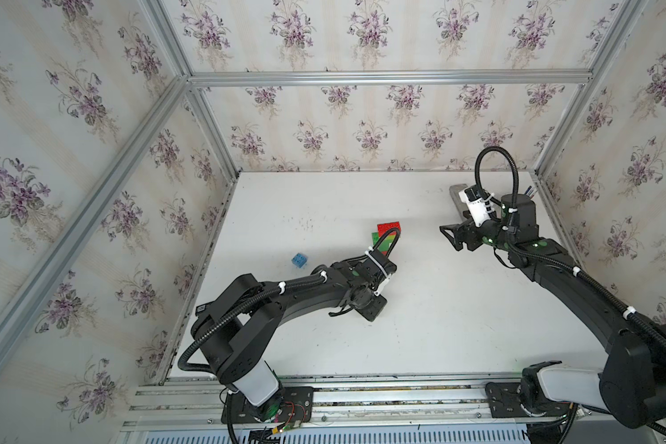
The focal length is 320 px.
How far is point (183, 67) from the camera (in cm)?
90.3
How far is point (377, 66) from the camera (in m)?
0.968
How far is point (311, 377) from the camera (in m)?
0.807
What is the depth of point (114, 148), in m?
0.715
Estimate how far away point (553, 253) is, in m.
0.595
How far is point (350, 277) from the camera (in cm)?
63.5
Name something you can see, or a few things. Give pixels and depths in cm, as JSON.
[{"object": "small blue lego brick", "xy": [299, 259], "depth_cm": 97.0}]
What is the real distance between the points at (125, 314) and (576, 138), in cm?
136.6
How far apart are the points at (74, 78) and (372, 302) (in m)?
0.756
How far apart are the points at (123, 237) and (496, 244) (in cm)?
83.9
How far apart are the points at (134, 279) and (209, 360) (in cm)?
48.3
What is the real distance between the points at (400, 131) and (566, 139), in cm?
57.3
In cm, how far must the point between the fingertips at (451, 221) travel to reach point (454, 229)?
10.3
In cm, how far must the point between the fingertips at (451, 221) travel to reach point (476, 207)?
11.3
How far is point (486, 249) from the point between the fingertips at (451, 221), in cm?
12.3
